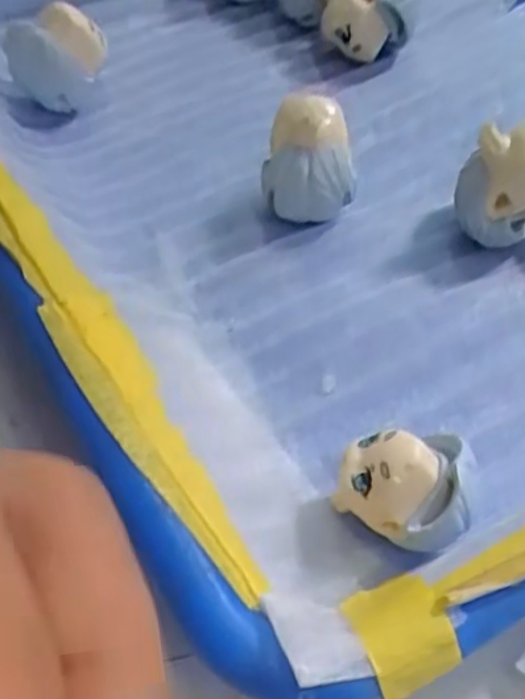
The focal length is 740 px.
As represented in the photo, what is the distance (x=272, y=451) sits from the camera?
0.537 ft

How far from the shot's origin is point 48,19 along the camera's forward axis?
22.2cm

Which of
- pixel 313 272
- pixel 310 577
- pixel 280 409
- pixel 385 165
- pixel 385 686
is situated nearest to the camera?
pixel 385 686

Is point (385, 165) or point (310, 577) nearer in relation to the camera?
point (310, 577)

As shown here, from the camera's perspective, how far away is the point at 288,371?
0.180 metres

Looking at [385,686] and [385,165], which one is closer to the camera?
[385,686]

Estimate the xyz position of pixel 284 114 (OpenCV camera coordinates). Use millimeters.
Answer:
(5, -54, 195)

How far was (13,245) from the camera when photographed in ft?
0.544

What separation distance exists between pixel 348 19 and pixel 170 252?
88 millimetres

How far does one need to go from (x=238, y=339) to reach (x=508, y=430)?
0.222 feet

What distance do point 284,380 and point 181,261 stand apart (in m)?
0.044

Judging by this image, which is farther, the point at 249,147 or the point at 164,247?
the point at 249,147

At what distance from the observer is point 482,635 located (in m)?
0.119

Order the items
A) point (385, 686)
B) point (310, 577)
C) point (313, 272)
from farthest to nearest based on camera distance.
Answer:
point (313, 272)
point (310, 577)
point (385, 686)

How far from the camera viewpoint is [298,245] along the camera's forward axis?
0.659 feet

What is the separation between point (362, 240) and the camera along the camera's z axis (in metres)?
0.203

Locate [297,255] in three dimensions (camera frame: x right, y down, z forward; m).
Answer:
(0.009, -0.022, 0.200)

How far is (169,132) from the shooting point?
0.747ft

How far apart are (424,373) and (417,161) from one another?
74mm

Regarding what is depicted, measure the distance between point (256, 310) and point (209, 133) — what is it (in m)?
0.066

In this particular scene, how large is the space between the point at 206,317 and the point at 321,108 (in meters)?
0.057

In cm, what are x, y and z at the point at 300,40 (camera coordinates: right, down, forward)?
(1.2, -9.2, 25.5)

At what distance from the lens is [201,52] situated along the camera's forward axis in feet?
0.820
